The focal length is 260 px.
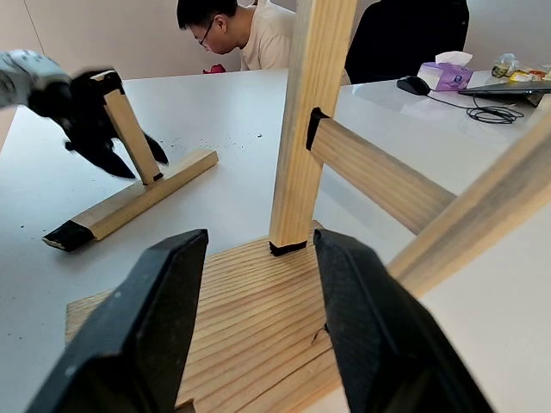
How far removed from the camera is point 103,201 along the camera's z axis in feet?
0.98

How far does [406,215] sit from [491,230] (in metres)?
0.04

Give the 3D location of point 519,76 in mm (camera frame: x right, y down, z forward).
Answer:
(828, -483, 853)

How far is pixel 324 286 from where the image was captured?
3.59 inches

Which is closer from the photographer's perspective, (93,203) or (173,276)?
(173,276)

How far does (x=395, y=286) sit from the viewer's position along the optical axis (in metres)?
0.06

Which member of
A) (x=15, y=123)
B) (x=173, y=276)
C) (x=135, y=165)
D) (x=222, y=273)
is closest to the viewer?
(x=173, y=276)

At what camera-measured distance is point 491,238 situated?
3.85 inches

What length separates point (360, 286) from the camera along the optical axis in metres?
0.06

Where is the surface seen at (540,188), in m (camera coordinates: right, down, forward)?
(0.083, -0.010, 0.080)

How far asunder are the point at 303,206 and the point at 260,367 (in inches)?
4.71

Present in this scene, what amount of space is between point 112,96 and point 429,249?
31.1cm

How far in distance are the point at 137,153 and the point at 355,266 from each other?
30.6 centimetres

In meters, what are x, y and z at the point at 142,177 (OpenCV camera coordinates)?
(-0.156, -0.053, 0.319)

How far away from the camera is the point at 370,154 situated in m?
0.14

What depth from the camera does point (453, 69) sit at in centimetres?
72.1

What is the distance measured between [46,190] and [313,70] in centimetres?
36.6

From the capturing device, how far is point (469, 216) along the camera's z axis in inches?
3.80

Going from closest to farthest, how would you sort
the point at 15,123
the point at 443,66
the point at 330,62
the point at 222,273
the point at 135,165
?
the point at 330,62
the point at 222,273
the point at 135,165
the point at 15,123
the point at 443,66

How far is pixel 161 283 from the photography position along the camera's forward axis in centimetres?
6.4

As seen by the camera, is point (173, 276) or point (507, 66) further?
point (507, 66)

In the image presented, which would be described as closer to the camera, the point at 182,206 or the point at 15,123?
the point at 182,206

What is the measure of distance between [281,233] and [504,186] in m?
0.16
